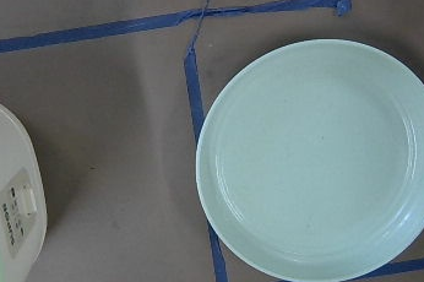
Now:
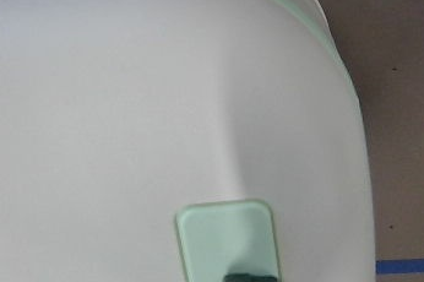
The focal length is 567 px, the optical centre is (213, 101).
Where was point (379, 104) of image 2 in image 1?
[85, 192]
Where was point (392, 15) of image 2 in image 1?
[85, 132]
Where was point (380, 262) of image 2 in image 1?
out of view
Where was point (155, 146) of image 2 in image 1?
out of view
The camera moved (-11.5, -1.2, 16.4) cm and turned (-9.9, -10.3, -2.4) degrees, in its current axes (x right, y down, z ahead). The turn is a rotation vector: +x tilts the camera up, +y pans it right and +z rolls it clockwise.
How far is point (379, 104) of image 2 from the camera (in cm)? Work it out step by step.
Same point in image 1: (85, 192)
Lens distortion: small
Without the rotation = (85, 192) rotated by (9.9, 10.3, 2.4) degrees = (189, 89)
Disparity in x = 189 - 379 = -190 px
Pixels from centre = 189 - 213 = -24 px
Depth = (focal length · move right - pixels from centre · move ahead) / disparity = (567 · (-11.5) - (-24) · 16.4) / (-190) = (-6520.5 - (-393.6)) / (-190) = -6126.9 / (-190) = 32.2 cm
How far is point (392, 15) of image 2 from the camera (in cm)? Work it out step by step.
Same point in image 1: (85, 132)
Lens distortion: small
Without the rotation = (85, 132) rotated by (9.9, 10.3, 2.4) degrees = (190, 31)
Disparity in x = 190 - 392 = -202 px
Pixels from centre = 190 - 213 = -23 px
Depth = (focal length · move right - pixels from centre · move ahead) / disparity = (567 · (-11.5) - (-23) · 16.4) / (-202) = (-6520.5 - (-377.2)) / (-202) = -6143.3 / (-202) = 30.4 cm
